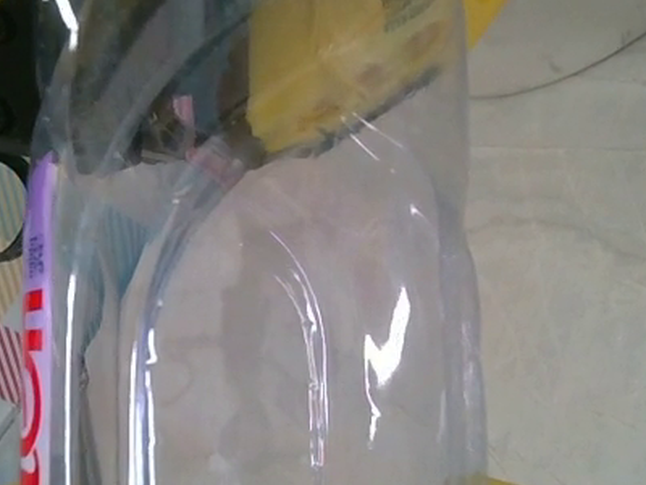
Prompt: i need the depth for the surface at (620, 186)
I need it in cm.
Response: 31.8

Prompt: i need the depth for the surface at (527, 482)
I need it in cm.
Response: 27.3

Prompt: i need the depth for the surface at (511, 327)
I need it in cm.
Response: 31.7

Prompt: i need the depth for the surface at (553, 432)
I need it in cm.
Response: 27.7

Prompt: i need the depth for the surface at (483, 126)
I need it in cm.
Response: 40.2

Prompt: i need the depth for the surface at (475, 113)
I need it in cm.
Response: 41.2

